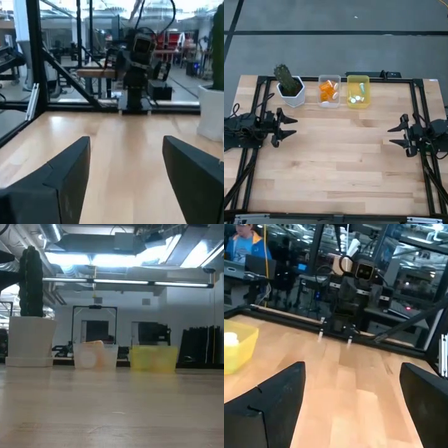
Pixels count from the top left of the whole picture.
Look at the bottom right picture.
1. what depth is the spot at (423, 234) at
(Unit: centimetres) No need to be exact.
The depth is 366 centimetres.
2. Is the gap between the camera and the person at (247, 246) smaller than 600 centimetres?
Yes
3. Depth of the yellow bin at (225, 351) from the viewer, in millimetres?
382 millimetres.
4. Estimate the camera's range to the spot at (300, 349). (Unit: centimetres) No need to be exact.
Approximately 59 centimetres.
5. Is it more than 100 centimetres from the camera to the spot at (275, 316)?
No
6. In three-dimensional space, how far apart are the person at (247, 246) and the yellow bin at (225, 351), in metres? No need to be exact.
About 2.32 metres, straight-line.
